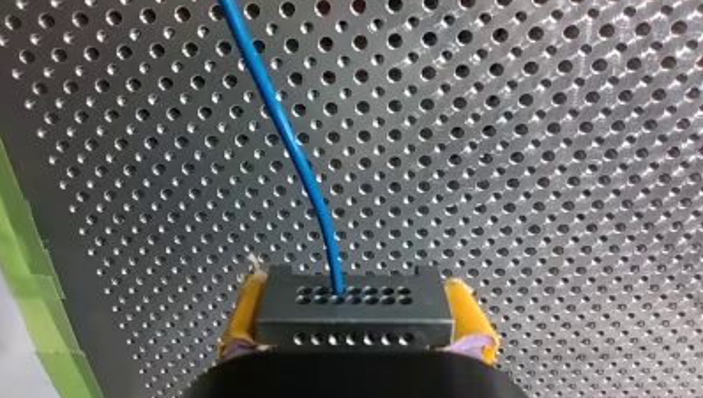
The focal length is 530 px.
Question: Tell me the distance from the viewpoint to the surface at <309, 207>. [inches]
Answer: 14.9

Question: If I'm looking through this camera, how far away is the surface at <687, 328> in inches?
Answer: 17.3

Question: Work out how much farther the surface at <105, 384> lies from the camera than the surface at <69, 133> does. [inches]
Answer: 5.7

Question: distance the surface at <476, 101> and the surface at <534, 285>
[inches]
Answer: 6.6

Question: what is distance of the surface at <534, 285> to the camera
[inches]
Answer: 16.5

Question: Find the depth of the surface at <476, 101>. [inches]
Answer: 13.1

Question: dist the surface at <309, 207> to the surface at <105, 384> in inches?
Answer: 11.4

